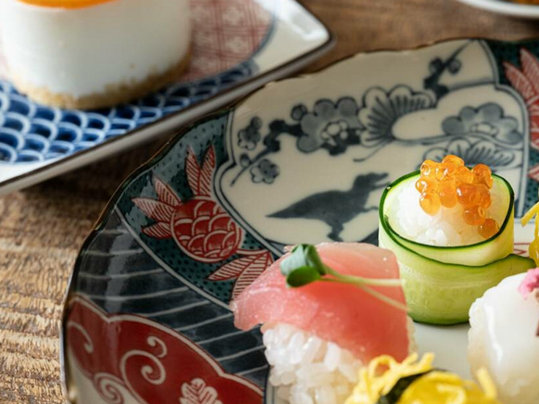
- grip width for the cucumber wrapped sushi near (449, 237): 0.031 m
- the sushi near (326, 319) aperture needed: 0.039 m
